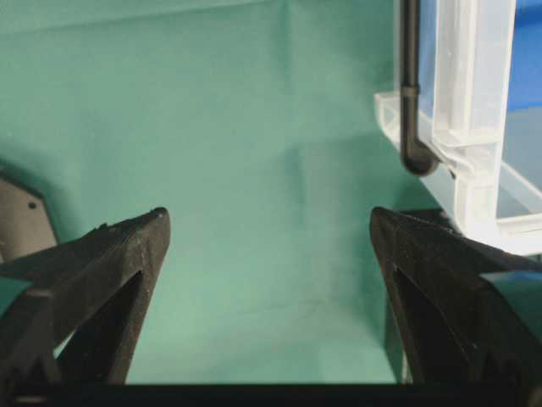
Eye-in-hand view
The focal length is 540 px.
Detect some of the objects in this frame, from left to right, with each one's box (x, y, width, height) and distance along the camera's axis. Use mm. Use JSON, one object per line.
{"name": "black metal bracket", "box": [400, 0, 39, 176], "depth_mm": 296}
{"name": "blue object", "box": [419, 0, 123, 117], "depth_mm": 366}

